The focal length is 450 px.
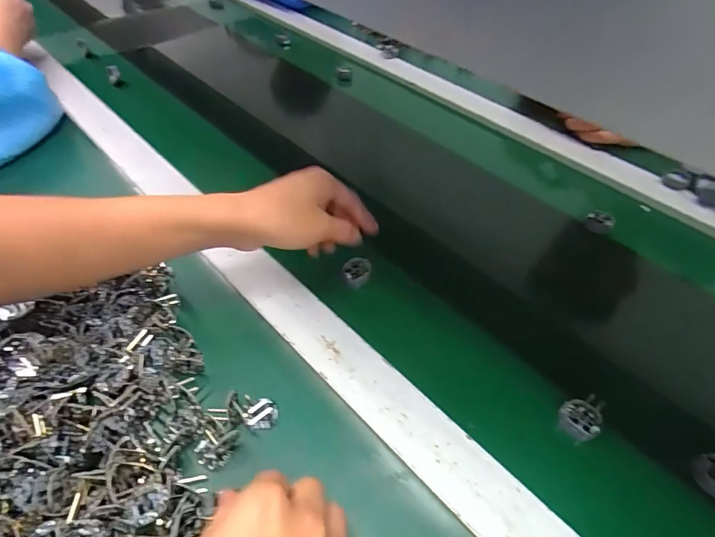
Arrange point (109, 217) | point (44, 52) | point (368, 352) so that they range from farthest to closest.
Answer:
point (44, 52), point (368, 352), point (109, 217)

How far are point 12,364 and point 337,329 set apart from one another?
0.24 m

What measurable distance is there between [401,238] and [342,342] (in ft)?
2.04

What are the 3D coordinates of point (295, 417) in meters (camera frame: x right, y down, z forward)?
(-0.047, 0.113, 0.343)

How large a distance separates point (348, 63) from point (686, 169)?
545 mm

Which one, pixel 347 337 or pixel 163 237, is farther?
pixel 347 337

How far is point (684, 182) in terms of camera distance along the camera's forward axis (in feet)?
1.81

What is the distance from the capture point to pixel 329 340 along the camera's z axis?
0.39 meters

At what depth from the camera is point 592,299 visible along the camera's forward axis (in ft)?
3.04

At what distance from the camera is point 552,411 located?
0.36m

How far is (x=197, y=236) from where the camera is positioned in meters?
0.35

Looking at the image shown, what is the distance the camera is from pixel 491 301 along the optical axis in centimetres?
102.0

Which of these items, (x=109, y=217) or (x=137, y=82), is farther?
(x=137, y=82)

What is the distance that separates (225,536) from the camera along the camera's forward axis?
0.662 feet

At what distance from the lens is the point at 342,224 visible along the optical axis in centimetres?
40.6

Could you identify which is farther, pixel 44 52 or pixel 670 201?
pixel 44 52

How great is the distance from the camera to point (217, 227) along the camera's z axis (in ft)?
1.15

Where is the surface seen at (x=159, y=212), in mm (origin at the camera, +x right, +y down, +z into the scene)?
(-146, -41, 335)

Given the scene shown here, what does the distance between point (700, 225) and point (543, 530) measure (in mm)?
419

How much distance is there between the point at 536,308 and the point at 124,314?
0.84 metres

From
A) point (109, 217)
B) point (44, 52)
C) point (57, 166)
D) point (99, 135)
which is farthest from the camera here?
point (44, 52)

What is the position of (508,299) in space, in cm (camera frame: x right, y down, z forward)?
(33.5, 6.8, 100.4)

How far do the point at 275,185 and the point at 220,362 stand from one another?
15.3 centimetres
